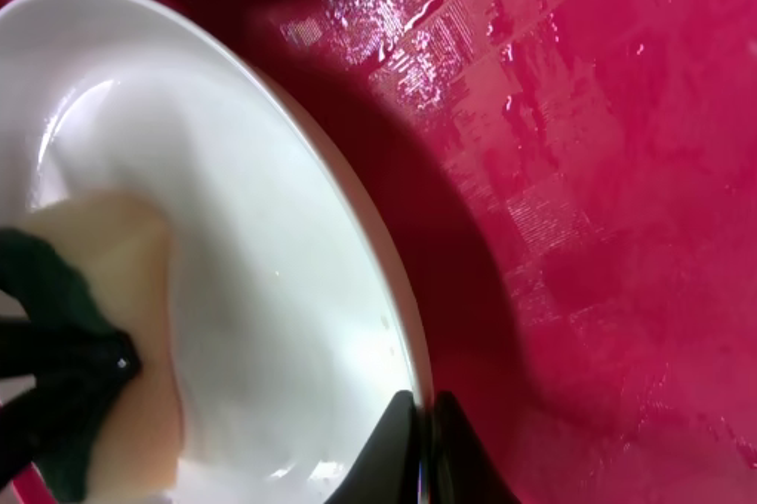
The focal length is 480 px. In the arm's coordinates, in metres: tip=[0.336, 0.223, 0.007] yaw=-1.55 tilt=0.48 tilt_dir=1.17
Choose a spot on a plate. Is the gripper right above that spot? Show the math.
Plate: at (110, 103)
Where the gripper would land: (451, 377)
Error right in the image ≈ -0.102 m
Error up in the image ≈ 0.060 m
Image right, in the arm's axes = (cos(yaw), sin(yaw)) = (cos(-1.55), sin(-1.55)) = (0.021, -1.000)
Image up, in the arm's axes = (-sin(yaw), cos(yaw)) = (1.000, 0.021)
Move = error right × image right + error up × image up = -0.102 × (0.021, -1.000) + 0.060 × (1.000, 0.021) = (0.058, 0.103) m
Target = tip + move = (0.336, 0.223) + (0.058, 0.103) = (0.394, 0.326) m
Distance to move = √(0.058² + 0.103²) = 0.118 m
Lined up (within 0.02 m)? 0.118 ≥ 0.02, so no
